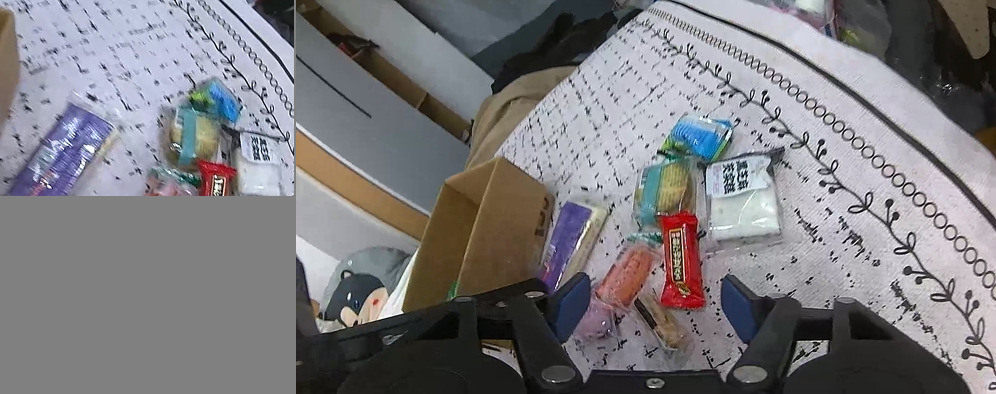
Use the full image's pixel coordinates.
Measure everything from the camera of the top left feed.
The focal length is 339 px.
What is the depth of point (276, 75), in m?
0.37
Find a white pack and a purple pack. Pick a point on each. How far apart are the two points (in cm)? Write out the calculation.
White pack: at (257, 165), depth ≈ 29.0 cm
Purple pack: at (58, 157), depth ≈ 27.4 cm
Offset in the image plane ≈ 18.2 cm
Depth offset = 29.0 - 27.4 = 1.6 cm
Straight-line distance = √(offset in the image plane² + depth offset²) = √(18.2² + 1.6²) = 18.3 cm
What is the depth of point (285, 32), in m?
0.75
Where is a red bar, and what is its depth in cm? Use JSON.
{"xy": [213, 183], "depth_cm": 27.5}
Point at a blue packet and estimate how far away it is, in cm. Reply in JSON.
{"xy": [221, 99], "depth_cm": 31.7}
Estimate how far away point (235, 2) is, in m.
0.45
